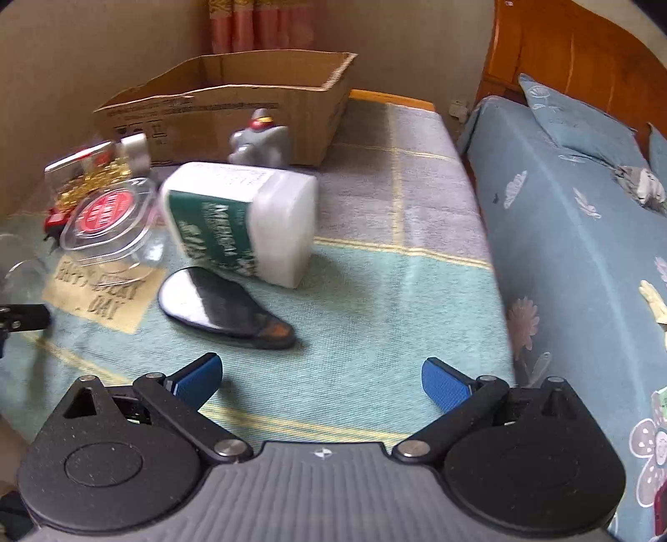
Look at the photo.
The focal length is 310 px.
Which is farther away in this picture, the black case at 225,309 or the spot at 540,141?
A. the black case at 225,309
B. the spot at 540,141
B
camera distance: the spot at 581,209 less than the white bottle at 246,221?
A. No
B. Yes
A
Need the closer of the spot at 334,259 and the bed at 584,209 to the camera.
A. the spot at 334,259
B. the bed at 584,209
A
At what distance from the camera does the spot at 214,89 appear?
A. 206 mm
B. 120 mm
A
